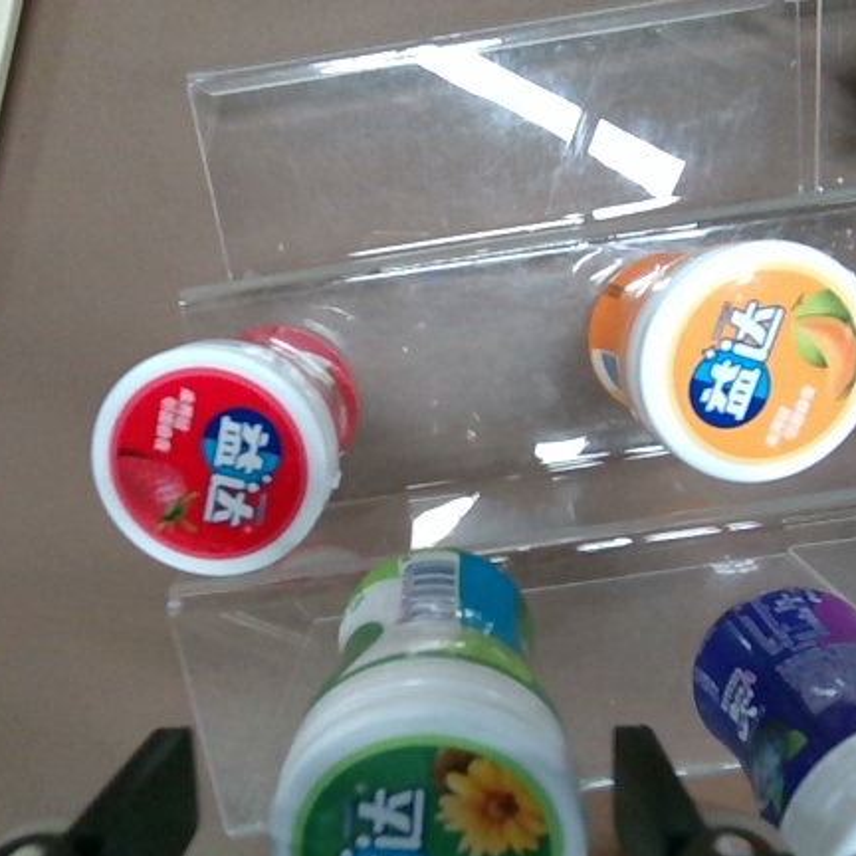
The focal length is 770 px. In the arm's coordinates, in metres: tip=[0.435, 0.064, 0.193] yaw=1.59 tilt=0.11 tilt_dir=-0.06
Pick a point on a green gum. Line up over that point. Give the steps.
Green gum: pixel (427, 783)
Spot straight below the gripper: (410, 738)
Error right in the image ≈ 0.005 m
Error up in the image ≈ 0.009 m, ignoring height (the point only appears below the landing spot because of the viewpoint)
Image right, in the arm's axes = (cos(yaw), sin(yaw)) = (cos(1.59), sin(1.59)) = (-0.019, 1.000)
Image up, in the arm's axes = (-sin(yaw), cos(yaw)) = (-1.000, -0.019)
Move = error right × image right + error up × image up = 0.005 × (-0.019, 1.000) + 0.009 × (-1.000, -0.019) = (-0.009, 0.005) m
New position = tip + move = (0.435, 0.064) + (-0.009, 0.005) = (0.426, 0.069) m
Distance to move = √((-0.009)² + 0.005²) = 0.010 m
Lined up to begin with (within 0.02 m)? 0.010 < 0.02, so yes
